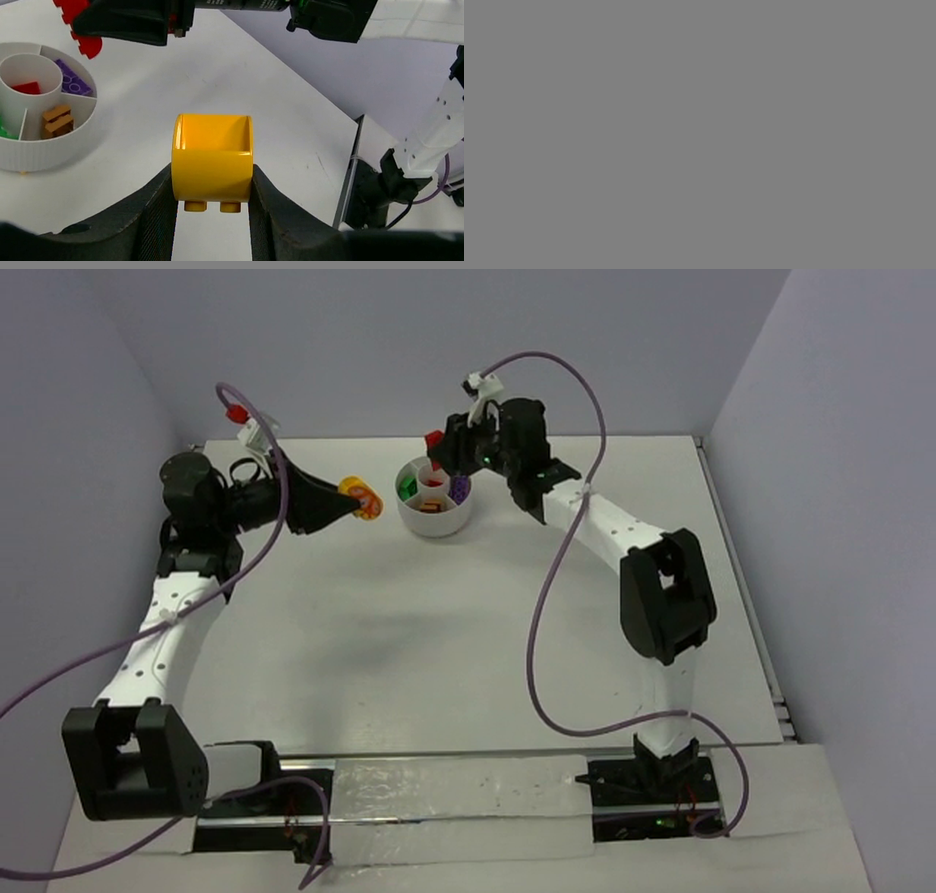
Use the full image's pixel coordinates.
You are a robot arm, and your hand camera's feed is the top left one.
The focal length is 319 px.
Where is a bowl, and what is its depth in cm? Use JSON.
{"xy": [24, 158], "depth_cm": 35.4}
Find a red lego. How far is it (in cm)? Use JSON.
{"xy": [27, 86], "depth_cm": 37.8}
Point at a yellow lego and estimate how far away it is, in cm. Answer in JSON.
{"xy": [212, 158], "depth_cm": 12.4}
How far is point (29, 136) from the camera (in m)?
0.368
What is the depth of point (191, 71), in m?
0.657
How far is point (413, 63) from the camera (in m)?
0.763
